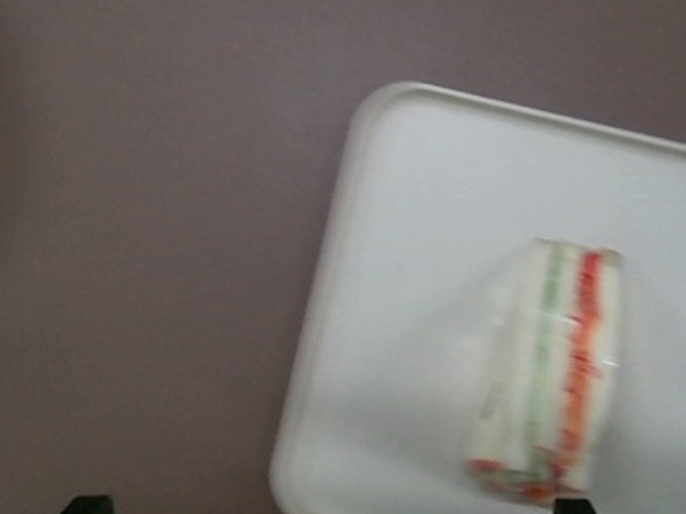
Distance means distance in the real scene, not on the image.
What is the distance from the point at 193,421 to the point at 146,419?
0.030m

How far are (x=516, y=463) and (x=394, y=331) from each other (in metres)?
0.125

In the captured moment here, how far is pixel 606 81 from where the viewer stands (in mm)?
407

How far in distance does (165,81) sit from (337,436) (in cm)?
23.4

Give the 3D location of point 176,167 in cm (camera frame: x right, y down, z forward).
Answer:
(-9.8, -5.3, 45.0)

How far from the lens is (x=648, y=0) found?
0.402m

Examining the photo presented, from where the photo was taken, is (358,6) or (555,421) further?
(358,6)

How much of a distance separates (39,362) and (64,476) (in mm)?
73

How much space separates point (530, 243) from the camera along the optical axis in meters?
0.415

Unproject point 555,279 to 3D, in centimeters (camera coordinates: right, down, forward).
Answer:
(11.4, 1.2, 39.2)

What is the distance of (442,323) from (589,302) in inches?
3.37

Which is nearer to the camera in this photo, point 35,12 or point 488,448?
point 488,448

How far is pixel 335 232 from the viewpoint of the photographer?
434 mm

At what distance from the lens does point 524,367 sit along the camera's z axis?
0.352 metres

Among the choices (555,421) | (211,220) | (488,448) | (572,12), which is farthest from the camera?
(211,220)

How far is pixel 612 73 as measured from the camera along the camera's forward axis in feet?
1.332

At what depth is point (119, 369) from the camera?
46.0cm

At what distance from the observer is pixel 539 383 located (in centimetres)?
34.5

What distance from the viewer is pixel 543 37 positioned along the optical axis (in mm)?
412

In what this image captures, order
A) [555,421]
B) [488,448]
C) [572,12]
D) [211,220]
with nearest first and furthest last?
[555,421] < [488,448] < [572,12] < [211,220]

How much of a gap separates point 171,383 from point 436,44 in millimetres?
254

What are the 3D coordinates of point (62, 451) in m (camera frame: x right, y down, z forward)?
(-0.173, 0.121, 0.467)

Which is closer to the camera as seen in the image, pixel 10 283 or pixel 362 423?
pixel 362 423
